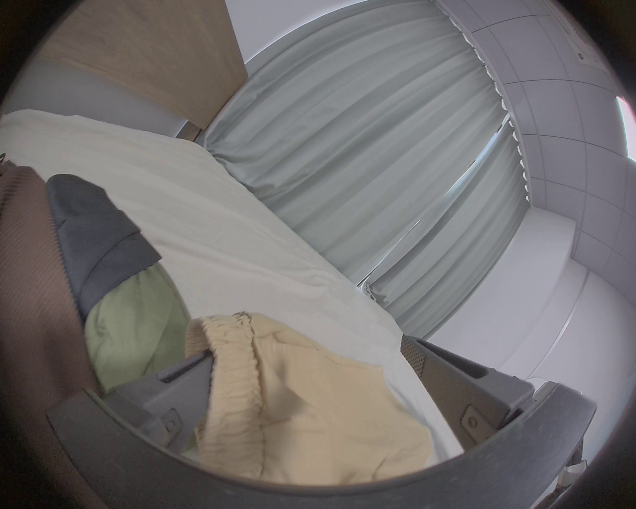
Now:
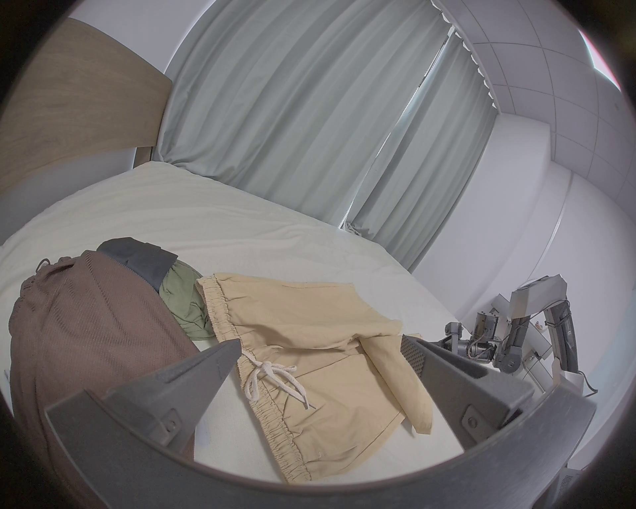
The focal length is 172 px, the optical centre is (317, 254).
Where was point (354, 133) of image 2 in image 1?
[402, 194]
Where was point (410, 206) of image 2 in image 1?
[432, 284]
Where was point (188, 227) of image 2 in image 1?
[201, 223]
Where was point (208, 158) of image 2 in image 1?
[252, 167]
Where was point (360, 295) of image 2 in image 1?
[387, 382]
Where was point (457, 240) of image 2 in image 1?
[468, 327]
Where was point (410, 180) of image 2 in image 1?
[439, 256]
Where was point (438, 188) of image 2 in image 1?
[462, 271]
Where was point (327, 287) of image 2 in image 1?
[357, 368]
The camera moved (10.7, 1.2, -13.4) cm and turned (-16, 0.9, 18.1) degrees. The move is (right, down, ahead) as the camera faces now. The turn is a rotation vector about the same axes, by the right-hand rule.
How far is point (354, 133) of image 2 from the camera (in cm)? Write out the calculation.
Match in image 1: (402, 194)
Lens distortion: too large to triangulate
Depth ≈ 103.8 cm
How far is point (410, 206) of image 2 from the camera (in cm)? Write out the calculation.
Match in image 1: (432, 284)
Lens distortion: too large to triangulate
Depth ≈ 156.9 cm
